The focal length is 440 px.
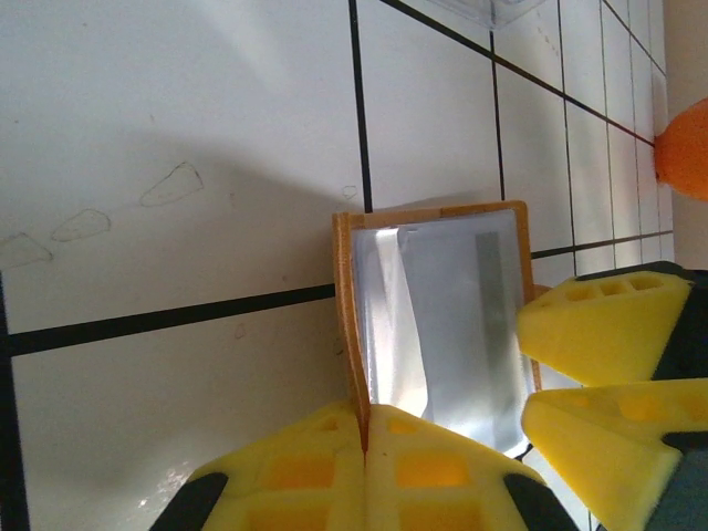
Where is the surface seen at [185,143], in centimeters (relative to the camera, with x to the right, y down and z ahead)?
(-3.8, -2.9, 10.1)

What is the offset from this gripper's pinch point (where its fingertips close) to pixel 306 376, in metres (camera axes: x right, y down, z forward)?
(-0.014, -0.003, 0.030)

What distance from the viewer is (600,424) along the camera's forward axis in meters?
0.112

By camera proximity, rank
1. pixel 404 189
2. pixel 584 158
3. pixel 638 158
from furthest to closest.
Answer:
pixel 638 158 > pixel 584 158 > pixel 404 189

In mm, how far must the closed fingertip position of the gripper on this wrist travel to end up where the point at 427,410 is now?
56

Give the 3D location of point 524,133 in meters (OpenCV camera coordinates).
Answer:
(0.094, -0.073, 0.236)

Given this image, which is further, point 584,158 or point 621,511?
point 584,158

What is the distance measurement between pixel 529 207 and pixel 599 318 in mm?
89

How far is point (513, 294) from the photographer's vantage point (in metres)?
0.179

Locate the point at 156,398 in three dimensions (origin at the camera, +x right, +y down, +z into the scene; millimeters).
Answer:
(-42, 28, 94)

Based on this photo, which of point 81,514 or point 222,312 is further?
point 222,312

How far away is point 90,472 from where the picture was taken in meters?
0.085

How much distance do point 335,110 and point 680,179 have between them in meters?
0.495

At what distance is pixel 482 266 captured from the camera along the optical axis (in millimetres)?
165

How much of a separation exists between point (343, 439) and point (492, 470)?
0.080 feet

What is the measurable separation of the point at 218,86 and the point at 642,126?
488 mm

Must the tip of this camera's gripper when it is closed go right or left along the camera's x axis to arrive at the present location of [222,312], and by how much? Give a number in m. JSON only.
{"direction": "left", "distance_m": 0.033}

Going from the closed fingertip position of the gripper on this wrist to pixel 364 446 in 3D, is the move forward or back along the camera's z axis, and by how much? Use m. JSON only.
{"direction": "back", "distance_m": 0.021}

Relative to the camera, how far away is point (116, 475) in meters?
0.088

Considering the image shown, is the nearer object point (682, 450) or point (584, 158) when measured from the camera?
point (682, 450)

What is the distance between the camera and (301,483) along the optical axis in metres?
0.073

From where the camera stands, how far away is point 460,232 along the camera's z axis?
15.7 centimetres

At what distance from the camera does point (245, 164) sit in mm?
112

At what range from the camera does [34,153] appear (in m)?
0.080

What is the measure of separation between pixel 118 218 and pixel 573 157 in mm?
289

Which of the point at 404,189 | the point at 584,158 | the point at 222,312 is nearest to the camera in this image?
the point at 222,312

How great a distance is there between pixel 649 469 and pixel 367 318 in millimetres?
78
